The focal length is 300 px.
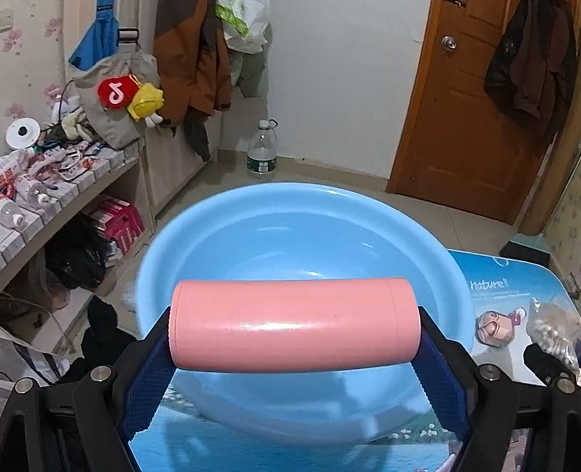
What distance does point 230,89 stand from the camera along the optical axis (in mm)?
1039

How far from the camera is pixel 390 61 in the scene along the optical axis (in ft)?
4.07

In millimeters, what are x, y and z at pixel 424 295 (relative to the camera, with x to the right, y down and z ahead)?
(120, 54, 250)

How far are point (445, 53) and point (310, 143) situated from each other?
0.89m

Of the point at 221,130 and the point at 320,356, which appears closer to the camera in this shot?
the point at 320,356

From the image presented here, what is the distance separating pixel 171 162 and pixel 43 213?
673mm

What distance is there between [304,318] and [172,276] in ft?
0.54

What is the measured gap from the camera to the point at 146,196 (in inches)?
42.77

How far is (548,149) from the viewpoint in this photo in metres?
1.22

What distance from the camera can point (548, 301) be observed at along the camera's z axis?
33.8cm

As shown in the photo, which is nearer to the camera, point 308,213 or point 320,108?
point 308,213

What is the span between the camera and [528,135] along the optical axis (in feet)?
4.04

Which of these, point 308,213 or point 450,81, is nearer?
point 308,213

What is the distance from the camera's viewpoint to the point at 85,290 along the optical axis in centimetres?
84.5

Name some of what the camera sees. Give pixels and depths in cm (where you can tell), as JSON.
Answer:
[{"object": "cluttered shelf", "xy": [22, 203]}, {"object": "pink cylinder", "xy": [293, 325], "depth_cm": 9.5}, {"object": "pink case", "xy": [493, 327], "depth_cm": 27.3}, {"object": "light blue basin", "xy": [296, 224], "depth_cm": 32.2}]

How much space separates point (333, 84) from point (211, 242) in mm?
1375

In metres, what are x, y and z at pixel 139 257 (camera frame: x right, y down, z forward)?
(-0.592, 0.086, 1.086)

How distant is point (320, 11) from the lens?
115.4cm
